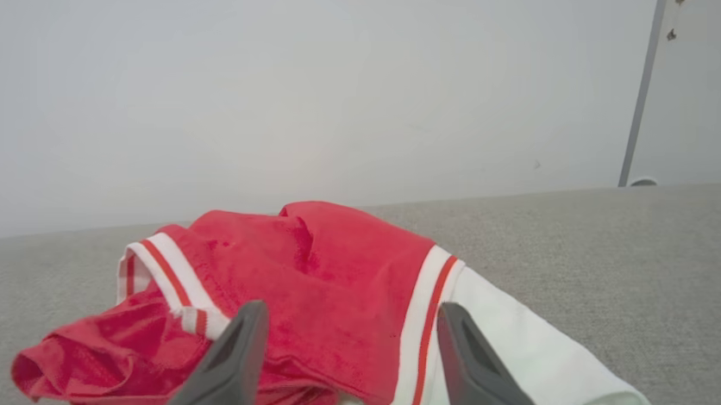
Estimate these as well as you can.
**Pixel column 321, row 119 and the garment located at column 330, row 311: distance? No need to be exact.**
Roughly 36 cm.

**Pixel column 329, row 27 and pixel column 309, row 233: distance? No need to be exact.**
Roughly 30 cm.

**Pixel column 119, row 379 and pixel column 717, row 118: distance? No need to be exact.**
Roughly 66 cm.

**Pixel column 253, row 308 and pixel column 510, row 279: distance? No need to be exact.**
Roughly 18 cm.

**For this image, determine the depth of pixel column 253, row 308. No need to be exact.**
Roughly 10 cm.

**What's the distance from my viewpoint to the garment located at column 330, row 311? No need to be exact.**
Roughly 17 cm.

